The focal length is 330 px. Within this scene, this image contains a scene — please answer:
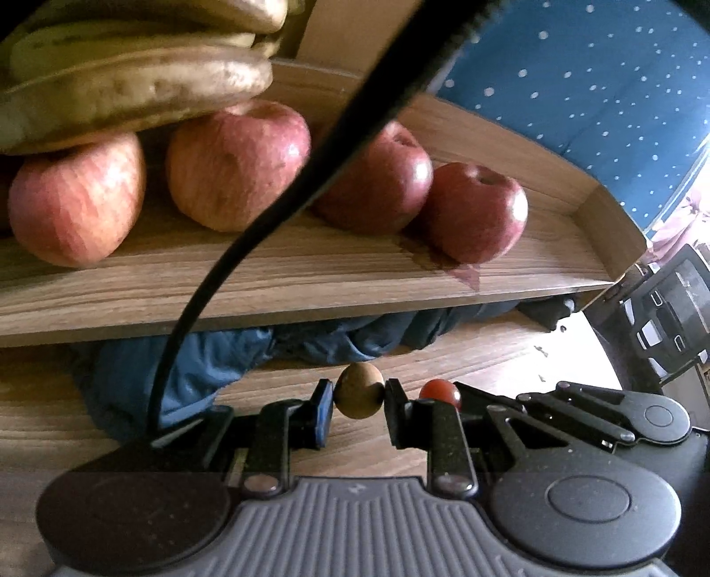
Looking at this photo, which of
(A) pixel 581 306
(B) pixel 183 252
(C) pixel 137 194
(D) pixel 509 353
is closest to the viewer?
(C) pixel 137 194

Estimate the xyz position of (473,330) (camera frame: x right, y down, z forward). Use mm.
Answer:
(99, 20, 271)

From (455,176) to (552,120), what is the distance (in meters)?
0.169

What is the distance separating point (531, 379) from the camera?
266 mm

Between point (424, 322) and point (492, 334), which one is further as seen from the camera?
point (492, 334)

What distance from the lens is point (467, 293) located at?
0.190 m

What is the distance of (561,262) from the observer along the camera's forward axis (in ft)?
0.893

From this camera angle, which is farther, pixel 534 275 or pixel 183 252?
pixel 534 275

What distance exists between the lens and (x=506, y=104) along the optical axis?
20.4 cm

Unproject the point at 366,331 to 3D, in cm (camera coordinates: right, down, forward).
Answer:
(0.5, 1.4, 19.9)

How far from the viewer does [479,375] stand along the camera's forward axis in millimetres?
246

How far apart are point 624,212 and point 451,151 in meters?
0.266

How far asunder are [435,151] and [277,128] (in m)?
0.139

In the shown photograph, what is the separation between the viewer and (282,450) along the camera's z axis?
72mm

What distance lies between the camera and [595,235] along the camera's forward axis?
1.090ft

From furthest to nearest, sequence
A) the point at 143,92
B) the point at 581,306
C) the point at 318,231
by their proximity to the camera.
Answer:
the point at 581,306, the point at 318,231, the point at 143,92

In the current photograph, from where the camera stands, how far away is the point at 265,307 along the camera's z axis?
13.6 centimetres

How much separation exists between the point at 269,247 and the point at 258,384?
0.081m

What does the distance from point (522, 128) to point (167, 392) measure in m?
0.320

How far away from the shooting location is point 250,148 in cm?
11.0

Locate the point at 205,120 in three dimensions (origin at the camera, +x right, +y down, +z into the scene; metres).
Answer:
(-0.060, -0.074, 0.104)

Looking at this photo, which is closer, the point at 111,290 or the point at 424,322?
the point at 111,290

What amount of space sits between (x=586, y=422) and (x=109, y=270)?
231 millimetres
